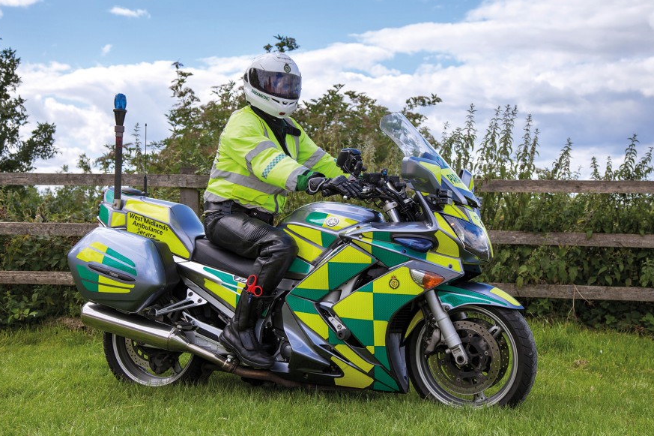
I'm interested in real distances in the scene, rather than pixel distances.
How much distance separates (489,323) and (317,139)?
4.79 meters

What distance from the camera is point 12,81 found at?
25937 millimetres

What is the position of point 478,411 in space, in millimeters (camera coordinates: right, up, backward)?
(881, -1125, -4273)

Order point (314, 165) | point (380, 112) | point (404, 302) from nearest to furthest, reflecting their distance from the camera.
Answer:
1. point (404, 302)
2. point (314, 165)
3. point (380, 112)

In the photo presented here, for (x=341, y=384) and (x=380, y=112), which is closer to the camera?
(x=341, y=384)

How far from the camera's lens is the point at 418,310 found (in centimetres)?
452

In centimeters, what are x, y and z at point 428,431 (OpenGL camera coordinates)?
(55, -115, -396)

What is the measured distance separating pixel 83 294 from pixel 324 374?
5.99ft

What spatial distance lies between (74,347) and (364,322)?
3.68 metres

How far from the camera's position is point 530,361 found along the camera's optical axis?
13.9ft

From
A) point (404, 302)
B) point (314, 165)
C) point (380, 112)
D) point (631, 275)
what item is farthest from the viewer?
point (380, 112)

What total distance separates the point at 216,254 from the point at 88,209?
12.1ft

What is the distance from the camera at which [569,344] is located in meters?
6.76

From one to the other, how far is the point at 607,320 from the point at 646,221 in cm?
108

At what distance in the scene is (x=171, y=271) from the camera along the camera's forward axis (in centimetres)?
493

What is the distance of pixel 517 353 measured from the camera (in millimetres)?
4258

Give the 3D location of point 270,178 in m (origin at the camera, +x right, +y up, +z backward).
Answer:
(-0.34, 0.24, -4.45)

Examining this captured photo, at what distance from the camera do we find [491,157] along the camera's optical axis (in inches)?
308

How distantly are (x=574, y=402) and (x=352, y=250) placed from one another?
1.85m

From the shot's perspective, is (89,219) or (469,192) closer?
(469,192)

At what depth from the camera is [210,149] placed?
30.8 ft

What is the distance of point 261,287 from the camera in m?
4.53

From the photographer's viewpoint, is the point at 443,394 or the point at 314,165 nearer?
the point at 443,394
